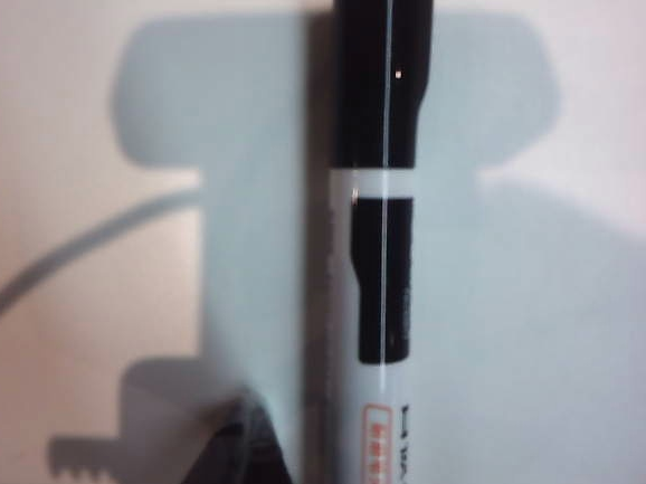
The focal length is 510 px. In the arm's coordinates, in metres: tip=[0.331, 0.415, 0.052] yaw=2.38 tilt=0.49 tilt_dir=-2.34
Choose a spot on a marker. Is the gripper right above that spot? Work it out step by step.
Marker: at (383, 6)
Spot straight below the gripper: (248, 412)
Error right in the picture ~ 0.021 m
Error up in the picture ~ 0.072 m
Picture right, in the arm's axes = (cos(yaw), sin(yaw)) = (cos(2.38), sin(2.38)) = (-0.724, 0.690)
Picture up, in the arm's axes = (-sin(yaw), cos(yaw)) = (-0.690, -0.724)
Move = error right * picture right + error up * picture up = 0.021 * (-0.724, 0.690) + 0.072 * (-0.690, -0.724) = (-0.065, -0.038) m
New position = tip + move = (0.331, 0.415) + (-0.065, -0.038) = (0.266, 0.377) m
Distance to move = sqrt((-0.065)**2 + (-0.038)**2) = 0.075 m
Lined up (within 0.02 m)? 0.075 >= 0.02, so no
